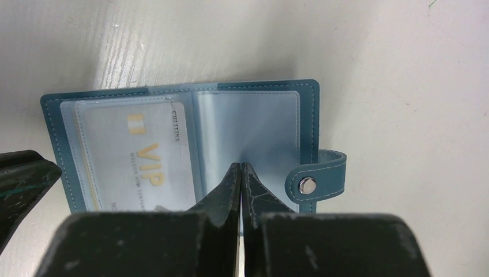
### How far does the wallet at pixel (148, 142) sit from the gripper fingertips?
55 mm

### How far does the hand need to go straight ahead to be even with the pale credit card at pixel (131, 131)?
11 mm

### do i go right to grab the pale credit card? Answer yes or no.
no

